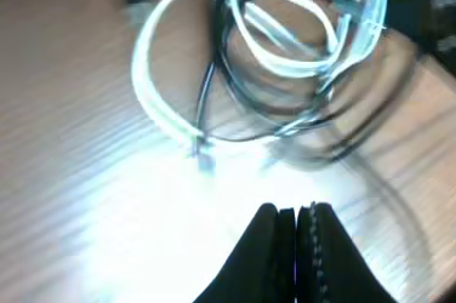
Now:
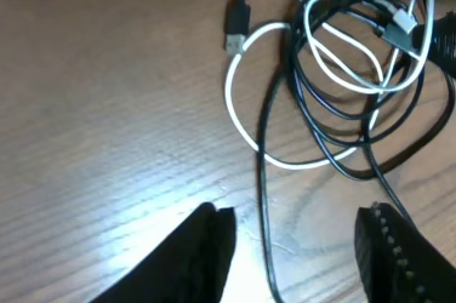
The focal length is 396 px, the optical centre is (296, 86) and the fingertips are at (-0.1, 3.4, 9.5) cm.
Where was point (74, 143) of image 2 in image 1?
out of view
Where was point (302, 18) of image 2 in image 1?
out of view
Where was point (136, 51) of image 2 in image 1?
[16, 36]
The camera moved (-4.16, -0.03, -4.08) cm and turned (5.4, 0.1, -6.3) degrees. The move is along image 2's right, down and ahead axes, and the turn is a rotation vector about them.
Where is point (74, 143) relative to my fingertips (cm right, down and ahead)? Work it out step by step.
In image 1: out of view, so can't triangulate
Depth by eye ≈ 23.2 cm
Right of the camera ≈ -13.2 cm
Down from the camera ≈ 3.4 cm
From the fingertips = (right, down, depth) - fingertips = (-13.2, 3.4, 23.2) - (-0.1, 3.4, 9.5) = (-13.1, 0.0, 13.7) cm
Would closing now pinch that exact spot? no
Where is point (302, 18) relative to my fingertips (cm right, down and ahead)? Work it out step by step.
In image 1: out of view, so can't triangulate
Depth by eye ≈ 28.0 cm
Right of the camera = (x - centre x) × depth / focal length = (302 - 296) × 28.0 / 396 = 0.4 cm
Down from the camera = (y - centre y) × depth / focal length = (18 - 86) × 28.0 / 396 = -4.8 cm
From the fingertips = (right, down, depth) - fingertips = (0.4, -4.8, 28.0) - (-0.1, 3.4, 9.5) = (0.5, -8.2, 18.5) cm
Would closing now pinch that exact spot? no
